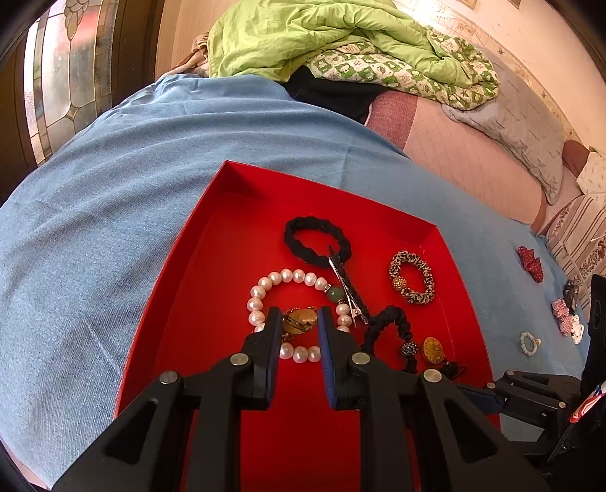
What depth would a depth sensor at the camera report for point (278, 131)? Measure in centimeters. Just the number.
34.4
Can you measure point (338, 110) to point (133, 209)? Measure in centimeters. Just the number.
55.6
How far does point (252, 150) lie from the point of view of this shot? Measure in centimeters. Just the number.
28.1
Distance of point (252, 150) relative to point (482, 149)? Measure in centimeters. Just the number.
65.8
